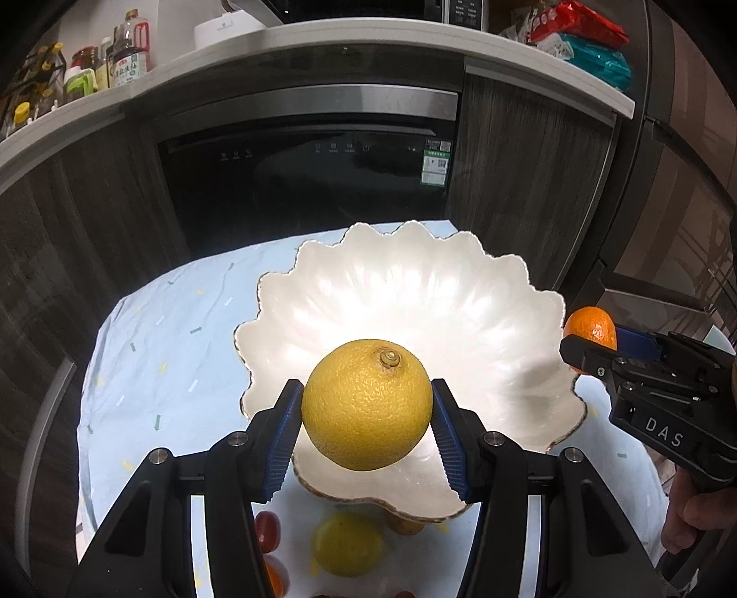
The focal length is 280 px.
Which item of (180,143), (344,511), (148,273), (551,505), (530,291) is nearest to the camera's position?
(551,505)

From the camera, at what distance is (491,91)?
0.306 m

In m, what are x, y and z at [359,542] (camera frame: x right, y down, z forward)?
(-0.003, 0.131, 0.122)

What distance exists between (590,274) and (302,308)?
583 millimetres

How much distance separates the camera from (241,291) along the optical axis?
0.317 m

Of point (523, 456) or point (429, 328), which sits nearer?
point (523, 456)

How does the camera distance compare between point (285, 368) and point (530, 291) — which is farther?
point (530, 291)

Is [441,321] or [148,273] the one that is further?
[148,273]

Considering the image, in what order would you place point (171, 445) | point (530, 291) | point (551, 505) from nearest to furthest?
point (551, 505), point (171, 445), point (530, 291)

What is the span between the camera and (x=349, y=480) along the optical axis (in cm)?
14.8

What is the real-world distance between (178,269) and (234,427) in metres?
0.270

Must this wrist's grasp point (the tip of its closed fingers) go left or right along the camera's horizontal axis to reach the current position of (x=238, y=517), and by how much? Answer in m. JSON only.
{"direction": "left", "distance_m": 0.026}

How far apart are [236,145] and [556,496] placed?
1.905ft

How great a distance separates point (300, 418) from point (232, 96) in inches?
20.41

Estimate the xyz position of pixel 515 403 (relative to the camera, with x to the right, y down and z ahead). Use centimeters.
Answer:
(12.9, 7.8, 20.8)

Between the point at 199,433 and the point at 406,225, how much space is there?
293mm

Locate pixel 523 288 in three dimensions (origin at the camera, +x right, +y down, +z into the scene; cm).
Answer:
(16.1, -2.5, 25.3)

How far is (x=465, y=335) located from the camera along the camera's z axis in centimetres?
27.2

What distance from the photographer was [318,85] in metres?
0.334

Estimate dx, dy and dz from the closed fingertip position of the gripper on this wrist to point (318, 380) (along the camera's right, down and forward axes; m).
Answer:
(-0.016, -0.011, -0.035)

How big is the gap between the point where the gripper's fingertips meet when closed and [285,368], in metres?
0.107

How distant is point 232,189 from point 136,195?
9.22 inches

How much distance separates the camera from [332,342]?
26.4 centimetres

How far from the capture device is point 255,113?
0.366 m

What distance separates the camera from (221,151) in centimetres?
41.8

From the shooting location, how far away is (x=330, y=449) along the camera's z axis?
0.292 ft

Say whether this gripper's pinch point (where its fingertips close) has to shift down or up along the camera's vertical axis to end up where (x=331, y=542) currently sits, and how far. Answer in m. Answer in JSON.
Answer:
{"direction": "down", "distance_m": 0.097}
